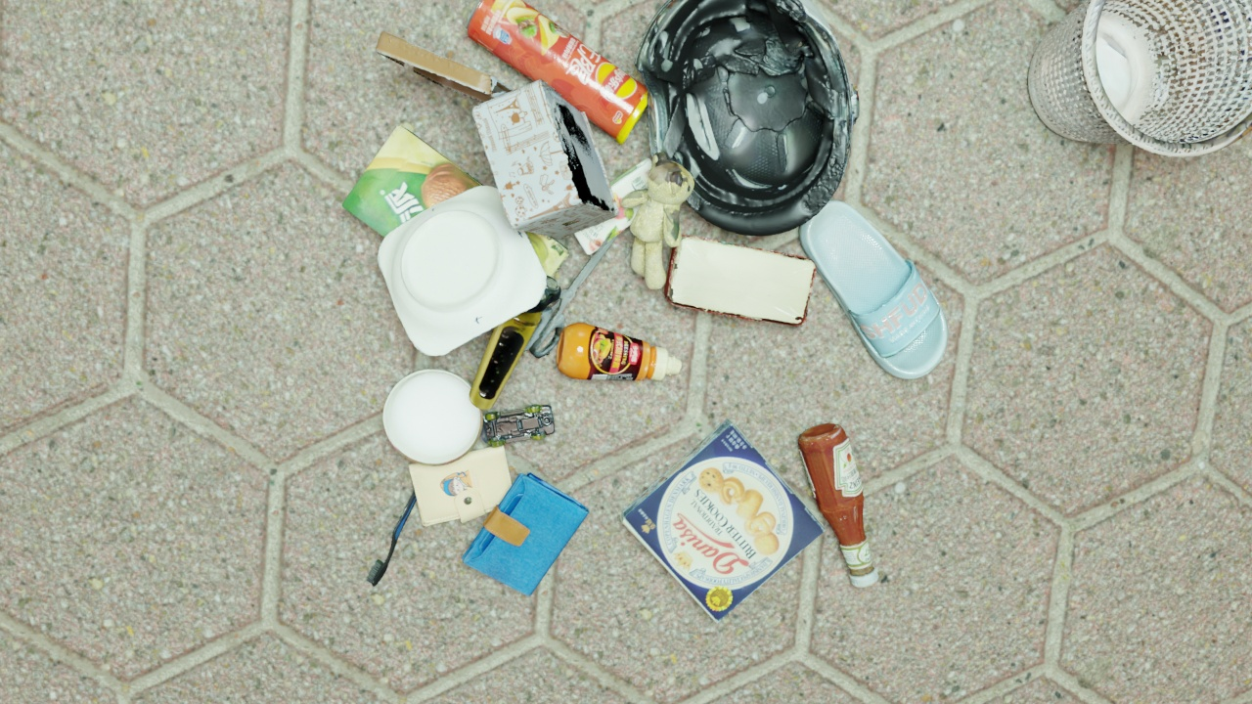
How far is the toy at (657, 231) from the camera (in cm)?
99.8
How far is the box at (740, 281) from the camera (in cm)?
105.5
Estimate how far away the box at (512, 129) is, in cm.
94.0
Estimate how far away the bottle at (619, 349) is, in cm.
106.7
